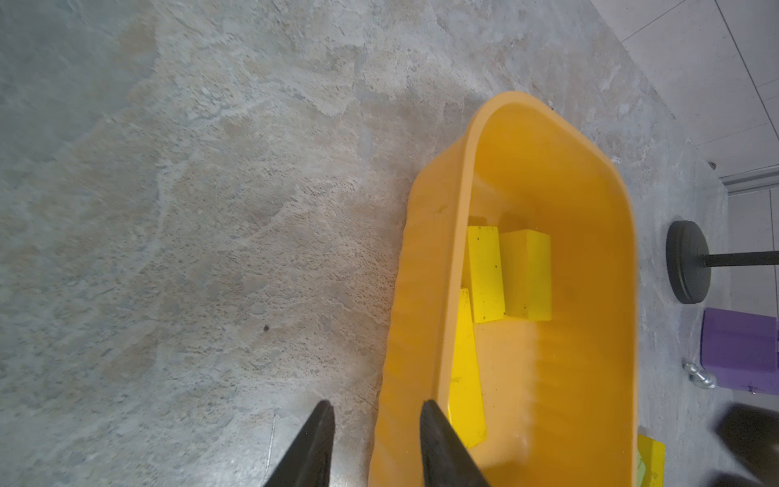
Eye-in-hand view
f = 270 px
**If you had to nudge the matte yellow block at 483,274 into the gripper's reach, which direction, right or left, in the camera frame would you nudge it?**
Left.

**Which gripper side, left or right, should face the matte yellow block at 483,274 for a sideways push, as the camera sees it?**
Right.

